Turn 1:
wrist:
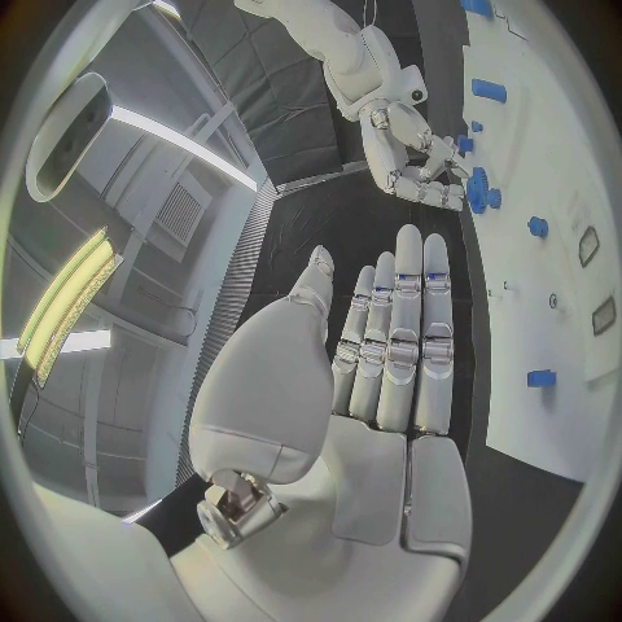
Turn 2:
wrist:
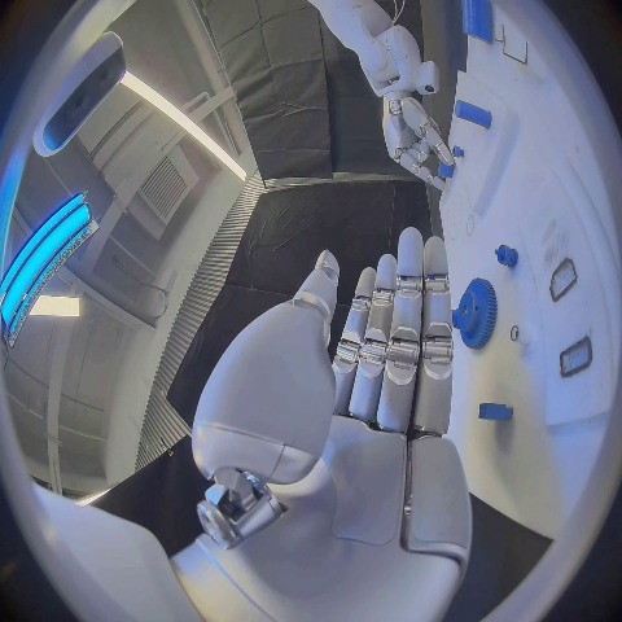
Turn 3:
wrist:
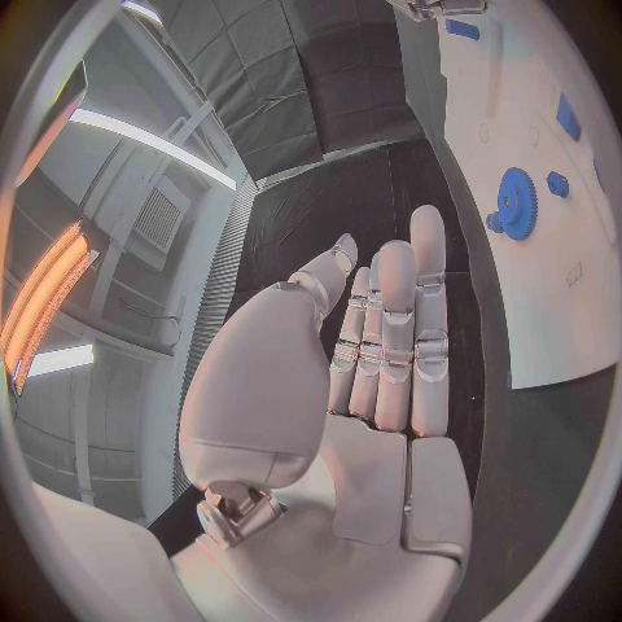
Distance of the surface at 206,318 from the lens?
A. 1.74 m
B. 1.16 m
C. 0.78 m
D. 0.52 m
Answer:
B
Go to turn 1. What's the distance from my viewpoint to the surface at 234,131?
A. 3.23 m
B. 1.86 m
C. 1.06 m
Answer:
B
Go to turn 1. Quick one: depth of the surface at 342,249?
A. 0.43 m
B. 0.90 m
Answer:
B
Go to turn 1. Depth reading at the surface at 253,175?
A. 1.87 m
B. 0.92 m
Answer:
A
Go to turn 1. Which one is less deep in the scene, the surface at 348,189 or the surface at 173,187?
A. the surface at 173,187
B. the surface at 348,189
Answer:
B
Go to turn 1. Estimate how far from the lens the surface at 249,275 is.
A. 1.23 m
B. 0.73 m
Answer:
A
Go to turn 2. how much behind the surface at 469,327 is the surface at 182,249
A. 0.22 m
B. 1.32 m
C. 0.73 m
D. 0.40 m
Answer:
B
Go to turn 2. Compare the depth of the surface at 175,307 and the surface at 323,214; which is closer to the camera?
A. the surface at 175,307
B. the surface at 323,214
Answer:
B
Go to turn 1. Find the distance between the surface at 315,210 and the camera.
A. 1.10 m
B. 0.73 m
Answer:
A
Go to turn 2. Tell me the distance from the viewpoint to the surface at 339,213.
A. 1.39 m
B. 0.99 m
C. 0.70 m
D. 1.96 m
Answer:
B
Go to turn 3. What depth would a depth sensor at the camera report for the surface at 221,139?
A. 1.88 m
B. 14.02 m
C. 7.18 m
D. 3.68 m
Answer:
A
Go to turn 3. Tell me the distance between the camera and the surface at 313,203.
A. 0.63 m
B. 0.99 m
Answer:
B
